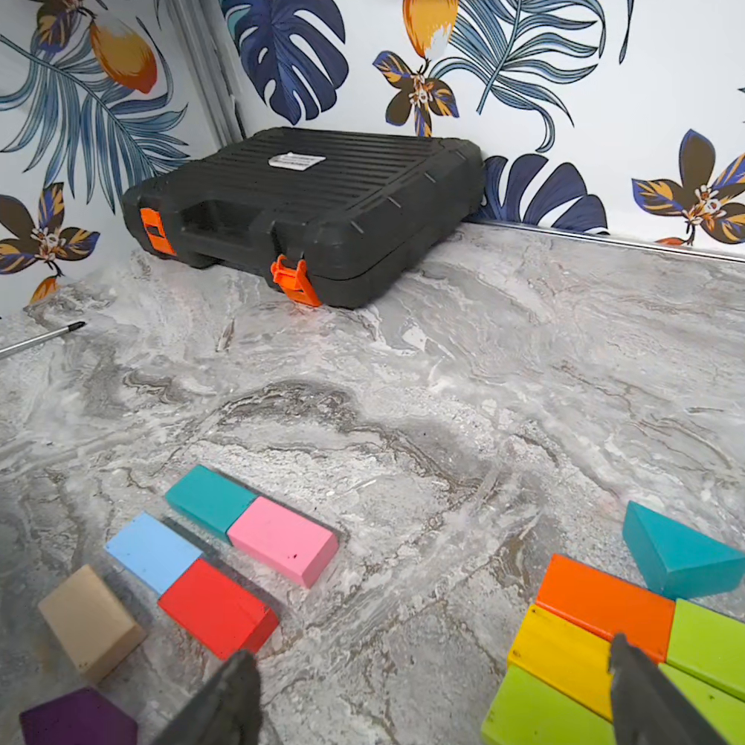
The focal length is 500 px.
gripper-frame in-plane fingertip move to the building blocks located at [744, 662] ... 13.2 centimetres to the right; 10.7 centimetres down
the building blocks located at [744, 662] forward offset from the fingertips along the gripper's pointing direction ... 8.4 centimetres
